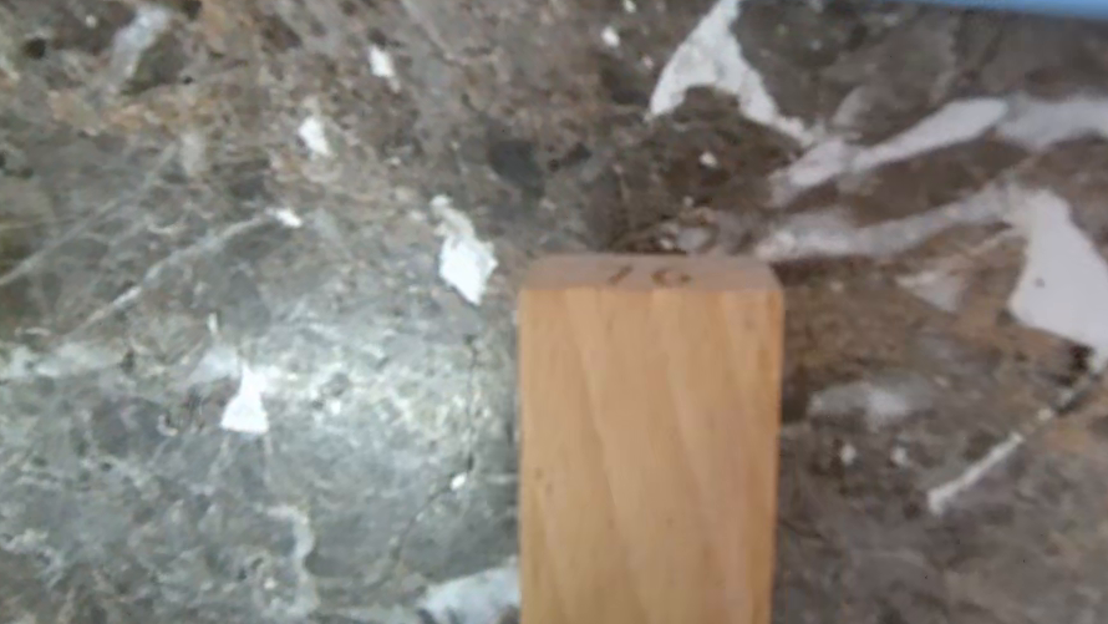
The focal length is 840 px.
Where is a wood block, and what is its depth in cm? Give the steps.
Pixel: (650, 336)
Edge pixels: (522, 612), (768, 612)
Size in pixels = 768 - 522 = 246 px
Real size ≈ 2.3 cm
Distance from the camera = focal length * real size / size in pixels = 840 * 2.3 / 246 = 7.9 cm
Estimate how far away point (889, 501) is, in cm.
10.5
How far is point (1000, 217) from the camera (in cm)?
9.7
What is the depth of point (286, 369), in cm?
10.8
